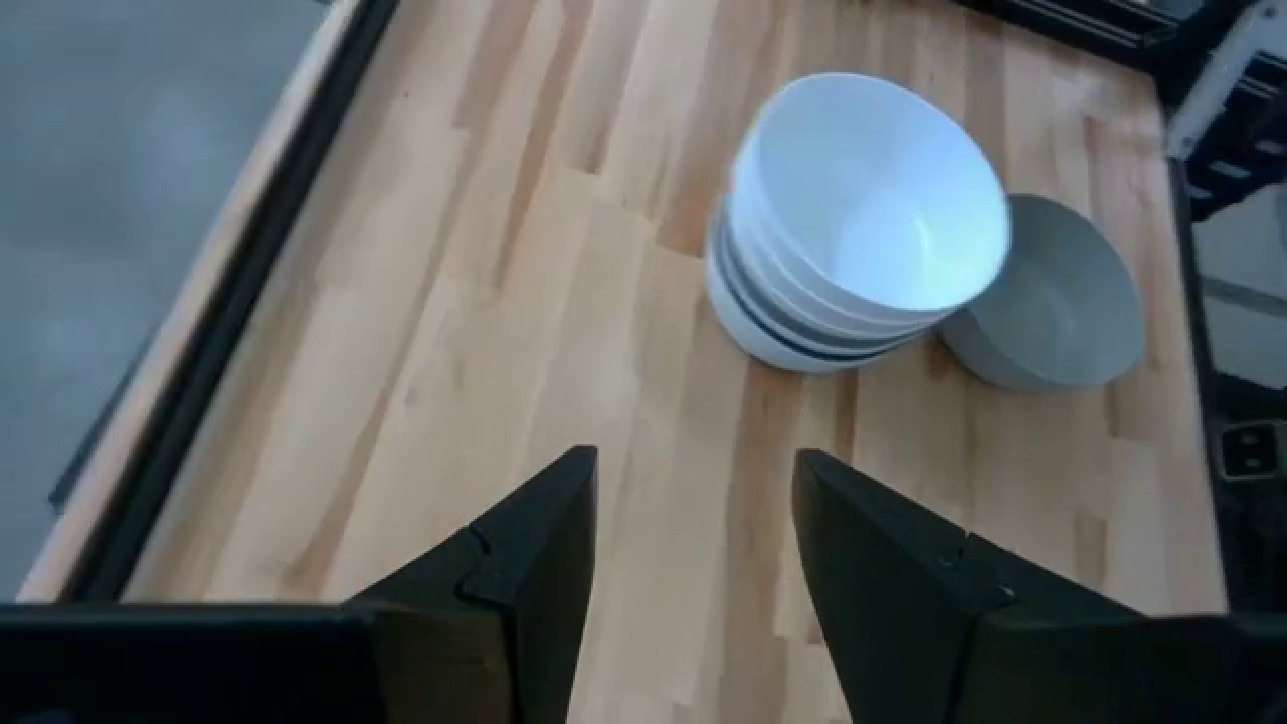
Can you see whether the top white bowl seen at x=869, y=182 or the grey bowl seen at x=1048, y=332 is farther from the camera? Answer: grey bowl
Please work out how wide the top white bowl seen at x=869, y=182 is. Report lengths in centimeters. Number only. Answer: 15.2
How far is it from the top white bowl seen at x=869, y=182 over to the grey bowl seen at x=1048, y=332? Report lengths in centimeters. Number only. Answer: 25.2
